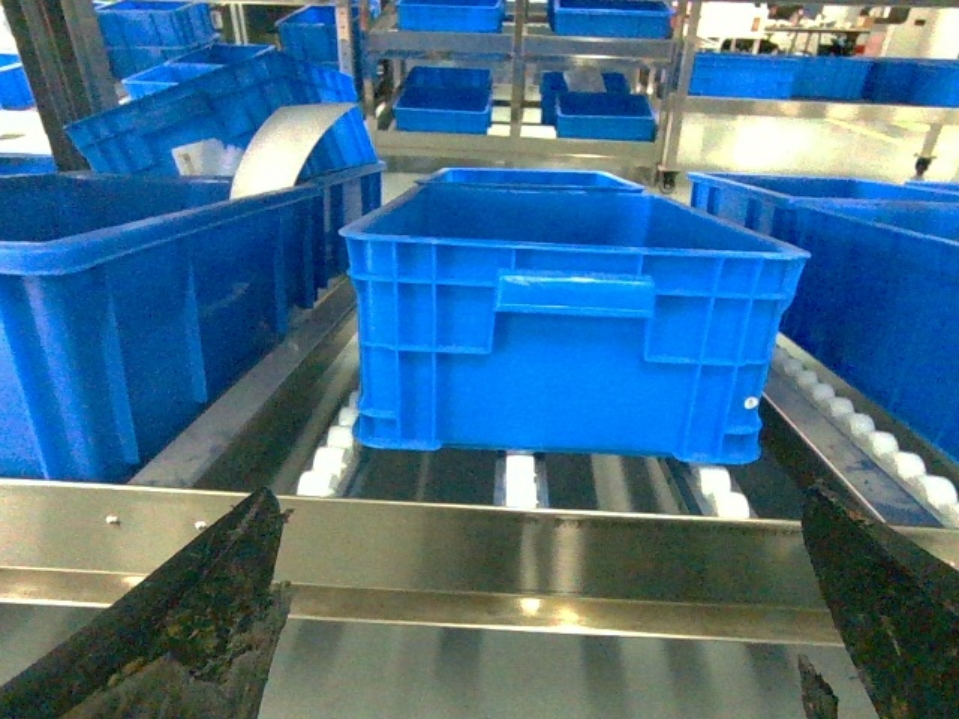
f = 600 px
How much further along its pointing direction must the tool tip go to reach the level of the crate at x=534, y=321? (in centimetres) 29.3
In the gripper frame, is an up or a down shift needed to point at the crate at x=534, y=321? down
